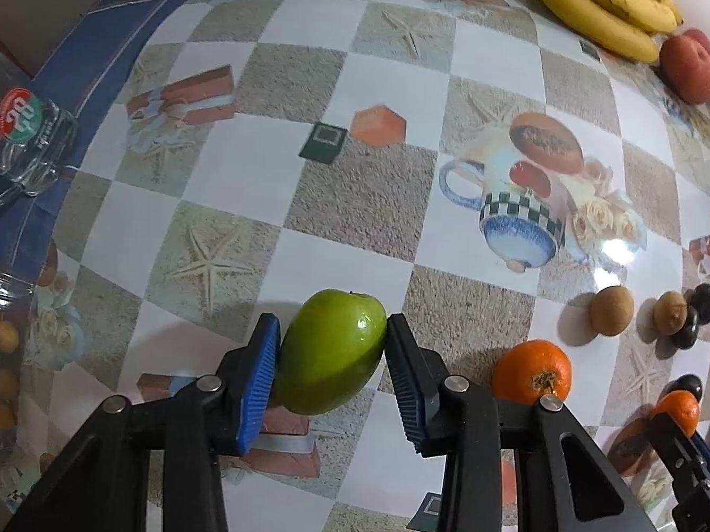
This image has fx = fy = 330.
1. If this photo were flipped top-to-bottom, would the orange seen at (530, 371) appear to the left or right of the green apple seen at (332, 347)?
right
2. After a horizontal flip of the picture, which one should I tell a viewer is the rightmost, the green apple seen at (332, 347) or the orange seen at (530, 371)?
the green apple
